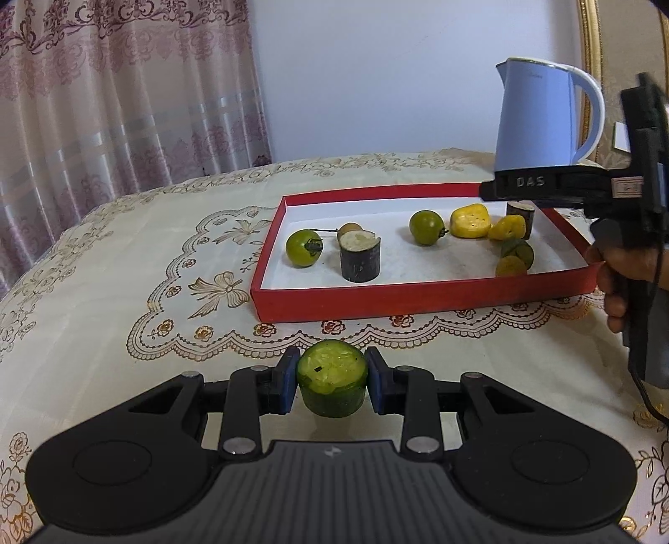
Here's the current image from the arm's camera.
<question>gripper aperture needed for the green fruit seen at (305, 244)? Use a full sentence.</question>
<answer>In reality, the green fruit seen at (305, 244) is 3.5 centimetres wide.</answer>
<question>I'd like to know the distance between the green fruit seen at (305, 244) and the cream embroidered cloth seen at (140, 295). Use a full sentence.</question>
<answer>In the real scene, the green fruit seen at (305, 244) and the cream embroidered cloth seen at (140, 295) are separated by 18.5 centimetres, point to point.</answer>
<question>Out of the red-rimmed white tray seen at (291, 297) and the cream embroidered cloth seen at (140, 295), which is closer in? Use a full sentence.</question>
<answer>In this photo, of the red-rimmed white tray seen at (291, 297) and the cream embroidered cloth seen at (140, 295), the one closer to the camera is the red-rimmed white tray.</answer>
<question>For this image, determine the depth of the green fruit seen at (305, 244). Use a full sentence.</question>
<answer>Measured from the camera, the green fruit seen at (305, 244) is 27.8 centimetres away.</answer>
